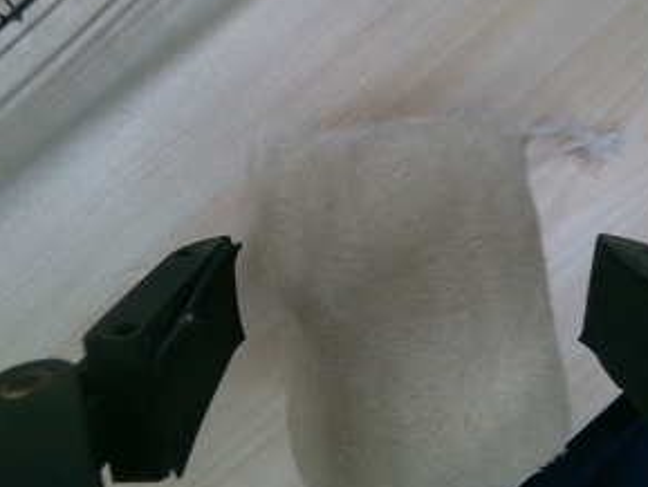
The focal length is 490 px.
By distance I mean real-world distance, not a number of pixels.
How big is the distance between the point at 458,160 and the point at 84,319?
11.4 centimetres

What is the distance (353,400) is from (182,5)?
0.105m

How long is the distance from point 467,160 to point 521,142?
71 mm

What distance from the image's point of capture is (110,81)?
0.129m

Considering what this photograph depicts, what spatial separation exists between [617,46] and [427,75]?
2.44 inches

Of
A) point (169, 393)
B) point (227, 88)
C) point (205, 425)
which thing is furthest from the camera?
point (205, 425)

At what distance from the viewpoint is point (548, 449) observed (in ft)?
0.317

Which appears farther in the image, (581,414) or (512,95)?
(581,414)

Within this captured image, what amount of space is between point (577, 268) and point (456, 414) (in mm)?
93

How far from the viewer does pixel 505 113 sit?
0.142 m

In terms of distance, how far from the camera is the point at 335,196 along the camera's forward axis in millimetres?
87

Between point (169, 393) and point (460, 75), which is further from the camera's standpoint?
point (460, 75)

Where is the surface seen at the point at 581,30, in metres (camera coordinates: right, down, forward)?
(0.078, -0.064, 0.138)

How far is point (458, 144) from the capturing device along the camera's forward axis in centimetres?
8.4

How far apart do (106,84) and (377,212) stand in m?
0.086

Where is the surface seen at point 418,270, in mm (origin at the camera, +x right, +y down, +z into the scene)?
(17, 5, 86)

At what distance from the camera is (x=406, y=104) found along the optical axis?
13.8 centimetres

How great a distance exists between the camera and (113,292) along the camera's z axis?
0.142 meters

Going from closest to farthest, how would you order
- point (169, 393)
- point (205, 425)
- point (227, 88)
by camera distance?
point (169, 393) < point (227, 88) < point (205, 425)

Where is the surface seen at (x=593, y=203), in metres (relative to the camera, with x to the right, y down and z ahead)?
(0.088, -0.013, 0.151)

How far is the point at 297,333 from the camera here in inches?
3.89

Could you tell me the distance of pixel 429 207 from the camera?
84 millimetres

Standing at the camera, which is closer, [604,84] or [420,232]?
[420,232]
